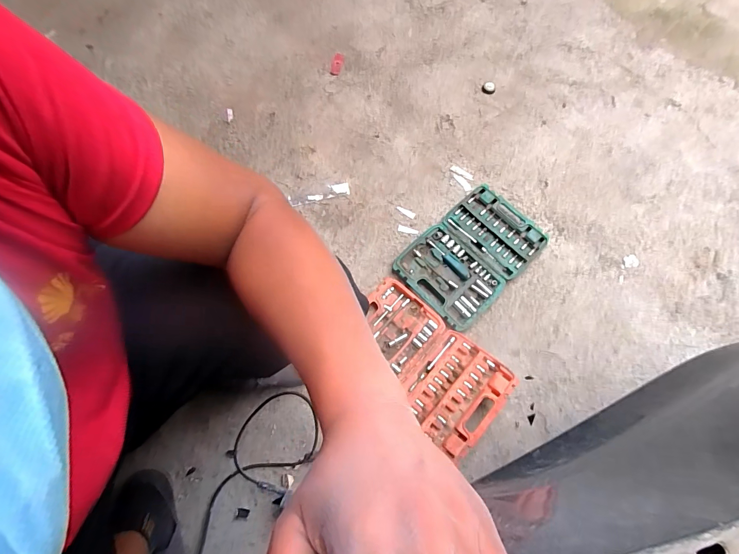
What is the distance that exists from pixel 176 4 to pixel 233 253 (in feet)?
4.52

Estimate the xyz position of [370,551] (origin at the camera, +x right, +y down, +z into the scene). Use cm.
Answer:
(0.1, 11.7, 14.9)

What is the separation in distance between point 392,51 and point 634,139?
0.86 metres

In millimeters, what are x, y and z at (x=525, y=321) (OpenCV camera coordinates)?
(402, 114, 902)

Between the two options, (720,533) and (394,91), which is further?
(394,91)

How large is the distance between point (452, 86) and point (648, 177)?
68.3 cm

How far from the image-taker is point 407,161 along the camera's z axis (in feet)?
3.46

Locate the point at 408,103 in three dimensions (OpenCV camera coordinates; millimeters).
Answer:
(127, -562, 1134)

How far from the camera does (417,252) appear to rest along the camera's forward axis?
3.055ft

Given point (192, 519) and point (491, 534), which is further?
point (192, 519)

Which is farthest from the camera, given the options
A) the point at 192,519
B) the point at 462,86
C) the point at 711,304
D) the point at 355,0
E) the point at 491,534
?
the point at 355,0

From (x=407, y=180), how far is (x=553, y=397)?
69.0 cm

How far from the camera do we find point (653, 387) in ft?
1.45

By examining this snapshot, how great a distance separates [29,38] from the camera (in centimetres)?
19.7

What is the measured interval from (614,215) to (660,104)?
1.826 feet

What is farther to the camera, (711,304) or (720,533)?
(711,304)

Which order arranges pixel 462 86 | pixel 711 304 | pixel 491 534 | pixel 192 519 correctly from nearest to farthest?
pixel 491 534 < pixel 192 519 < pixel 711 304 < pixel 462 86

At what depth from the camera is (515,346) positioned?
879 millimetres

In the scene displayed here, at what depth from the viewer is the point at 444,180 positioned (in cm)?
105.5

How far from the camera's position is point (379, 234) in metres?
0.97

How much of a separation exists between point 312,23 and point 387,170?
2.208 ft

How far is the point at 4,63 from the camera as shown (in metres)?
0.18

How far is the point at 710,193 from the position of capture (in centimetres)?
109.4
